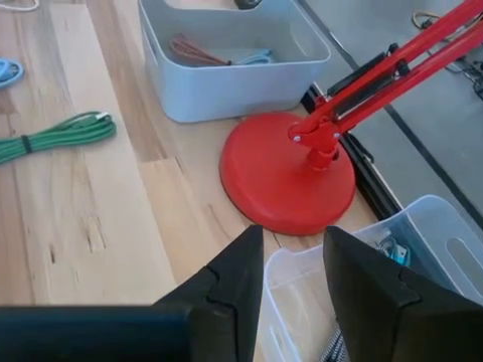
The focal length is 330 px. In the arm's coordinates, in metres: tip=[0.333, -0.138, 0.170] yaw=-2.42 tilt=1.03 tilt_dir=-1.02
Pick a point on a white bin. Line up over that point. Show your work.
White bin: at (205, 94)
Where the gripper would land: (209, 346)
Error right in the image ≈ -0.035 m
Error up in the image ≈ 0.222 m
Image right, in the arm's axes = (cos(yaw), sin(yaw)) = (cos(-2.42), sin(-2.42)) = (-0.751, -0.661)
Image up, in the arm's axes = (-sin(yaw), cos(yaw)) = (0.661, -0.751)
Move = error right · image right + error up · image up = -0.035 · (-0.751, -0.661) + 0.222 · (0.661, -0.751) = (0.173, -0.144) m
Target = tip + move = (0.333, -0.138) + (0.173, -0.144) = (0.506, -0.282) m
Length of the move = √(0.173² + (-0.144)²) = 0.225 m
Lined up already (within 0.02 m)? 0.225 ≥ 0.02, so no
